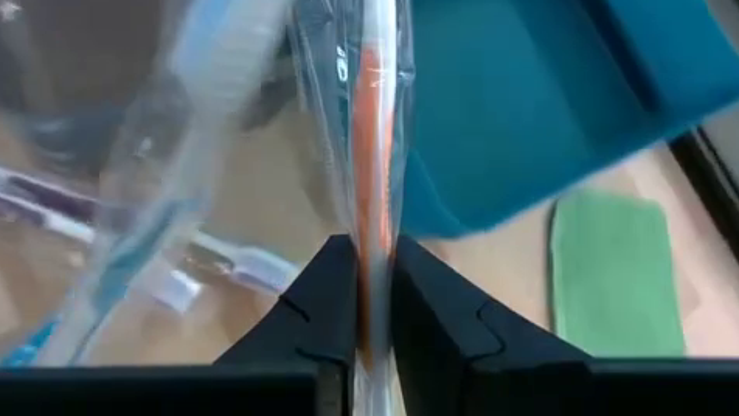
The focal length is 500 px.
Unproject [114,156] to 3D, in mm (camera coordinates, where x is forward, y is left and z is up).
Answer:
(208, 109, 22)

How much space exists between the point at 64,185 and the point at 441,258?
0.183 metres

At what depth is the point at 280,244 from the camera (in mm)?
238

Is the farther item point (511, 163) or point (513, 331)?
point (511, 163)

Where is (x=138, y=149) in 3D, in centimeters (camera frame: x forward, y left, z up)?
(21.1, 10.0, 2.5)

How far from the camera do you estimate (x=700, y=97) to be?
33.8cm

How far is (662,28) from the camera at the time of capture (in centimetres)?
34.6

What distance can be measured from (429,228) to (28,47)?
7.62 inches

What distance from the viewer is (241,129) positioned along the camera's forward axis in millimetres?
244

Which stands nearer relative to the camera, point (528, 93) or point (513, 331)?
point (513, 331)

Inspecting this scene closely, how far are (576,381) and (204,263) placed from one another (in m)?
0.200

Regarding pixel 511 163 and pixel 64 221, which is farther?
pixel 511 163

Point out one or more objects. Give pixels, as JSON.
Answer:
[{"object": "light-blue toothbrush", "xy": [197, 134]}]

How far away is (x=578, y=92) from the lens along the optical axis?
349mm

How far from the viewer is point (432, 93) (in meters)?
0.298

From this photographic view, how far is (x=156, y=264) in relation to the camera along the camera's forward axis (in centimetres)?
20.6

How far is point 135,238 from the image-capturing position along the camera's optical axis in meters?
0.201

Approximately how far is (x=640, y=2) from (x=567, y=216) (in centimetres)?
16.3
